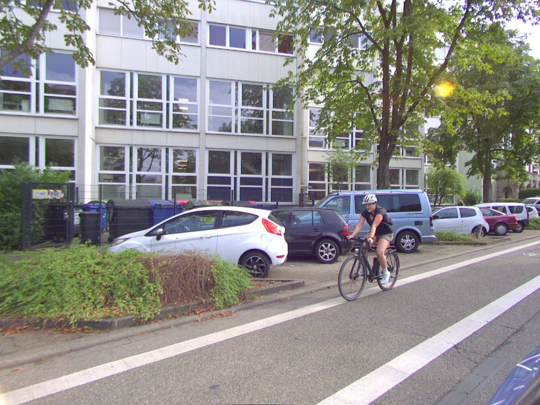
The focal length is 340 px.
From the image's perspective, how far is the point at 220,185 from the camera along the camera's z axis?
18.2 metres

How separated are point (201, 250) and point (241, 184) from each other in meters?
12.1

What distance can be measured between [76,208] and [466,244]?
46.0ft

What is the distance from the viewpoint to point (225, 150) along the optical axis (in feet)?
60.1

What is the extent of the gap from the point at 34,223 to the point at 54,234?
0.72 m

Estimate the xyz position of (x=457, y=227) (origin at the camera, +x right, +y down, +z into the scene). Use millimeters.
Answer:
(7392, 971, 13499)

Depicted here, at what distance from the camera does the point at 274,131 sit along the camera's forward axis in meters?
21.2

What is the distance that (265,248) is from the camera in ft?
21.5

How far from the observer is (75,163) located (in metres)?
14.9

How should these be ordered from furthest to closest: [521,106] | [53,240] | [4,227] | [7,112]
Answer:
[521,106] > [7,112] > [53,240] > [4,227]

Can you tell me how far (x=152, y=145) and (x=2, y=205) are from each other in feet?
28.3

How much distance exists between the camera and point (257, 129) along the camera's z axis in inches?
753

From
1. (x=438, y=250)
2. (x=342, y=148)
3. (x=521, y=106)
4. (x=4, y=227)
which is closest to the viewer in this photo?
(x=4, y=227)

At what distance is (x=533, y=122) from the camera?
20.5 m

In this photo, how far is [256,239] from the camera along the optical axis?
6595 millimetres

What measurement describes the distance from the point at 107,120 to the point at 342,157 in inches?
556

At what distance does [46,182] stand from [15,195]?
4.40 feet

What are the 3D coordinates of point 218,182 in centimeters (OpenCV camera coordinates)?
(-281, -107, 1821)

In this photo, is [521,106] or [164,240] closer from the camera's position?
[164,240]

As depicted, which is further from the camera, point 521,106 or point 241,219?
point 521,106

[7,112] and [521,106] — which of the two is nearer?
[7,112]

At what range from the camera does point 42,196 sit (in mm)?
9367

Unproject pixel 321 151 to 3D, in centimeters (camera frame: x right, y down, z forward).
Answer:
(364, -351, 2381)
